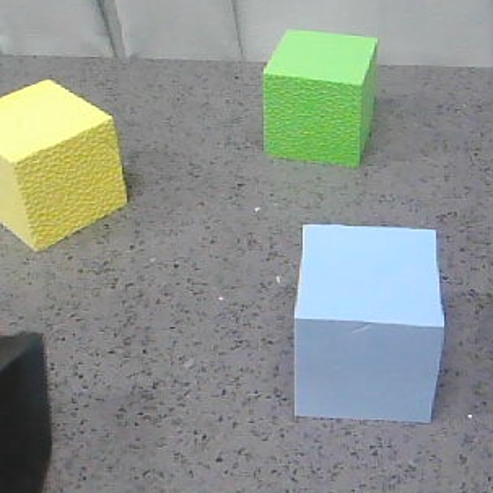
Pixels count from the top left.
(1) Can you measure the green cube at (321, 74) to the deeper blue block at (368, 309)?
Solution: 195 mm.
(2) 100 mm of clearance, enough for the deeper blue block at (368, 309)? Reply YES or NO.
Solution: YES.
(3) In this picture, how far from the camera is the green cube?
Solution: 471 mm.
